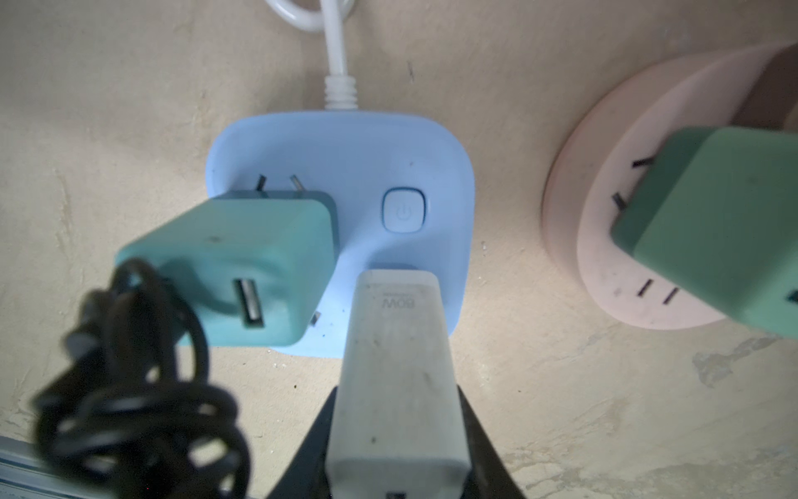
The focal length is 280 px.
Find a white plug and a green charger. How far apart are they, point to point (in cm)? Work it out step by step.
White plug: pixel (395, 367), depth ~ 7.5 cm
Green charger: pixel (712, 225), depth ~ 7.4 cm
Difference across the image ~ 9.1 cm
Depth difference = 7.5 - 7.4 = 0.1 cm
Straight-line distance = sqrt(difference across the image**2 + depth difference**2) = sqrt(9.1**2 + 0.1**2) = 9.1 cm
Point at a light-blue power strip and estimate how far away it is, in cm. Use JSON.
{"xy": [367, 155], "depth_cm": 9.4}
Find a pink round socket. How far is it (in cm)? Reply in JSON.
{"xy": [605, 241], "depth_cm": 10.7}
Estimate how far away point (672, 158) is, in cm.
8.8
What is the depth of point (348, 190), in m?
0.098
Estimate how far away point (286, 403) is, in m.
0.186
